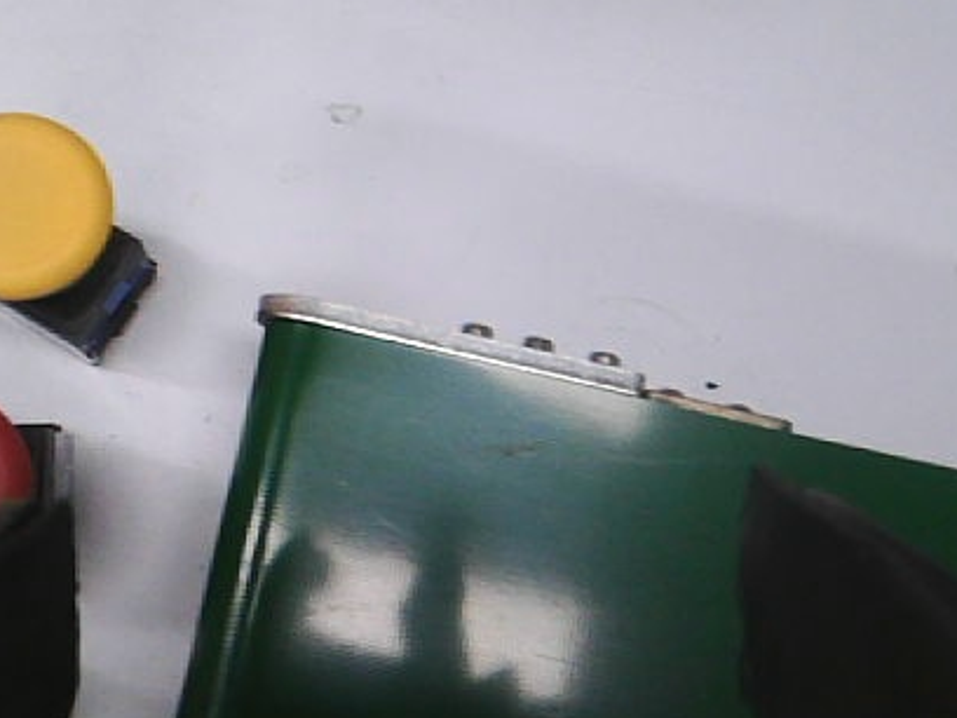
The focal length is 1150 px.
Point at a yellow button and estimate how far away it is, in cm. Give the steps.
Position in the image: (12, 193)
Edges: (12, 113), (12, 299)
Size in pixels = 299 - 113 = 186 px
True size ≈ 3.8 cm
Depth = focal length * true size / size in pixels = 1150 * 3.8 / 186 = 23.5 cm
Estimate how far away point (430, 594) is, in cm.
22.6
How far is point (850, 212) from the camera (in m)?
0.332
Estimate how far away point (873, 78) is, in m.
0.343
